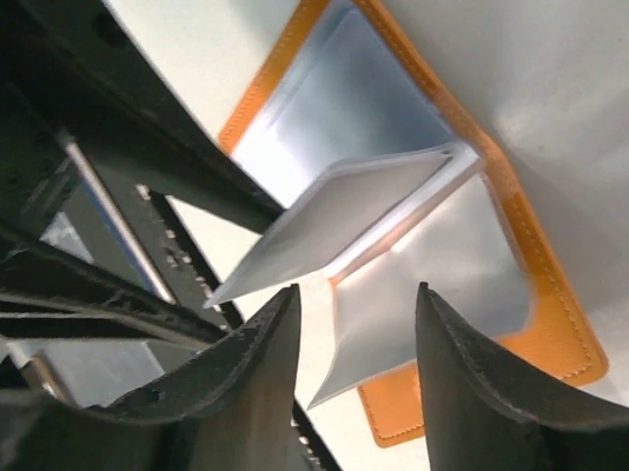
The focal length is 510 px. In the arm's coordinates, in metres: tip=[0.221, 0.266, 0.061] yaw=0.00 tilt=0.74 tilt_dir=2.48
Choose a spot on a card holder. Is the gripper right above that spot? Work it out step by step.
Card holder: pixel (349, 133)
Where the gripper would land: (435, 237)
Offset right in the picture ~ -0.035 m
Offset up in the picture ~ 0.033 m
Picture right, in the arm's axes = (cos(yaw), sin(yaw)) = (cos(0.00), sin(0.00)) = (1.000, 0.000)
Picture up, in the arm's axes = (-sin(yaw), cos(yaw)) = (0.000, 1.000)
Move = offset right * picture right + offset up * picture up = -0.035 * (1.000, 0.000) + 0.033 * (0.000, 1.000) = (-0.035, 0.033) m
New position = tip + move = (0.221, 0.266) + (-0.035, 0.033) = (0.186, 0.299) m
Distance to move = sqrt((-0.035)**2 + 0.033**2) = 0.048 m
Lined up (within 0.02 m)? 0.048 >= 0.02, so no
